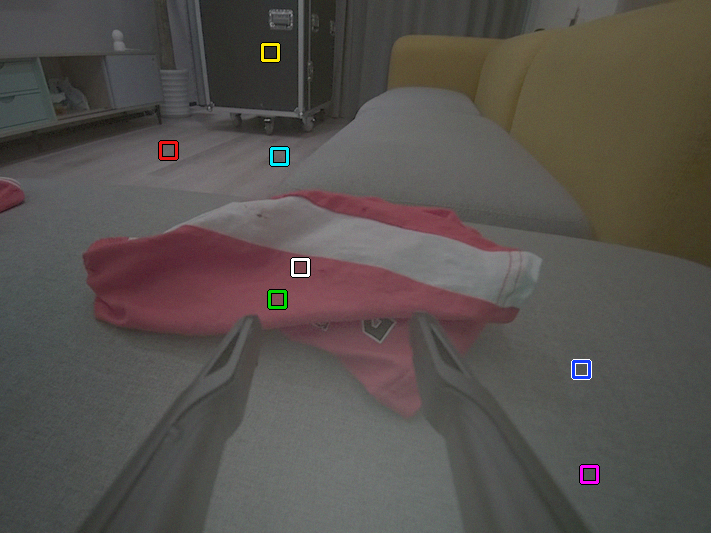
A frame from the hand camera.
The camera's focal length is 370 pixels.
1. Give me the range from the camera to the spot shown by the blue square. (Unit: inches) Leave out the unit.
9.1
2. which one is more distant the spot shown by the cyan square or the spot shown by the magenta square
spot shown by the cyan square
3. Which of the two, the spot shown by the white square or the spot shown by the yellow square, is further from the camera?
spot shown by the yellow square
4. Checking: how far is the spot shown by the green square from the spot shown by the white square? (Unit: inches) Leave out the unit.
1.0
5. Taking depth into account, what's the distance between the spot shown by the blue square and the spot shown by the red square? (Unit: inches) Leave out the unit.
94.4
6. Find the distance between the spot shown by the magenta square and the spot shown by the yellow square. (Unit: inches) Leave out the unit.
109.6
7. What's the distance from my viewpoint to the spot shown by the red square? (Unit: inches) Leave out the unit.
84.0
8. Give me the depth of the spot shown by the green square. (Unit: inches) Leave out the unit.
8.3
